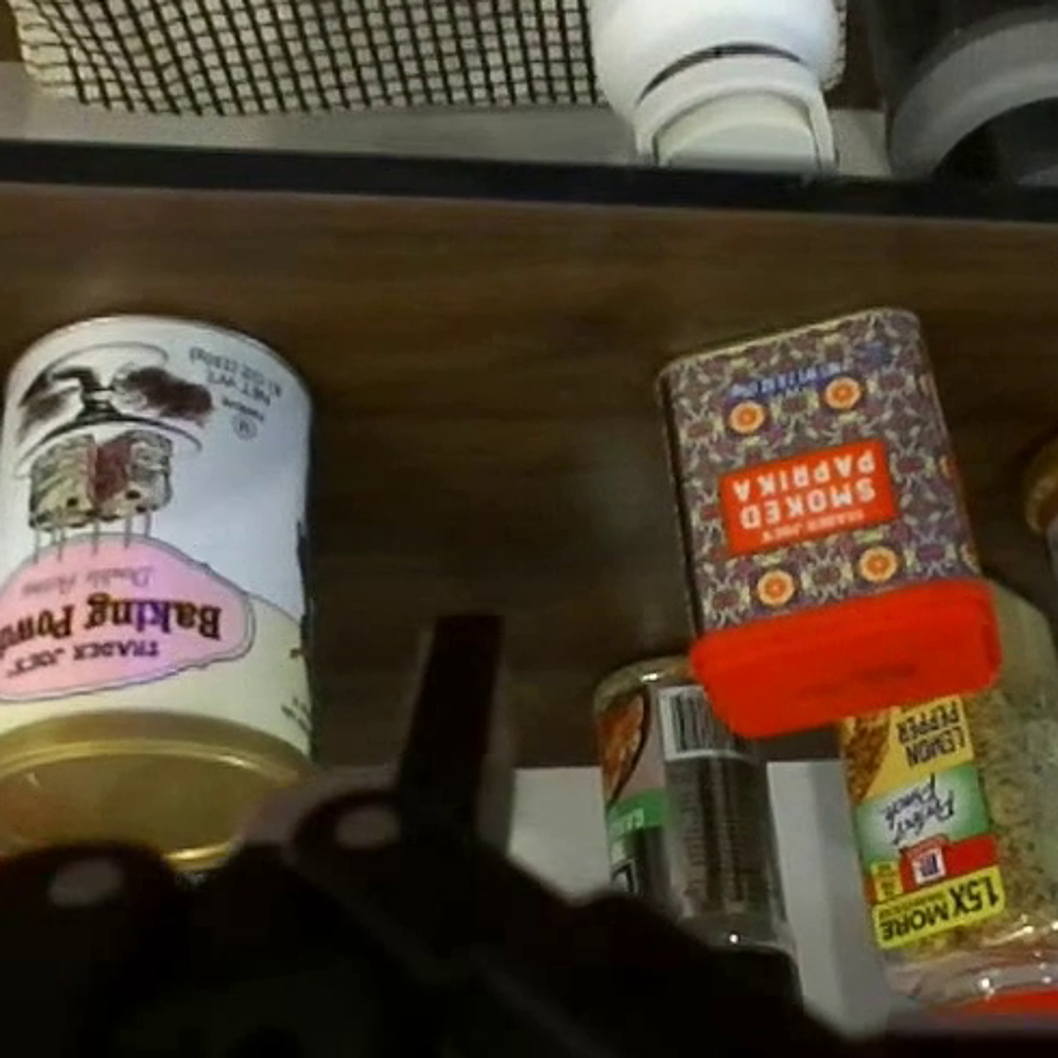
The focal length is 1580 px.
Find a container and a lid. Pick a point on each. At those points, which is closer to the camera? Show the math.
Container: pixel (139, 661), depth: about 29.9 cm
Lid: pixel (888, 650), depth: about 33.4 cm
Compare the depths: 29.9 < 33.4
Closer to the camera: container
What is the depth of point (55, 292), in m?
0.331
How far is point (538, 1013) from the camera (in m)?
0.089
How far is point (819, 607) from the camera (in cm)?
33.2
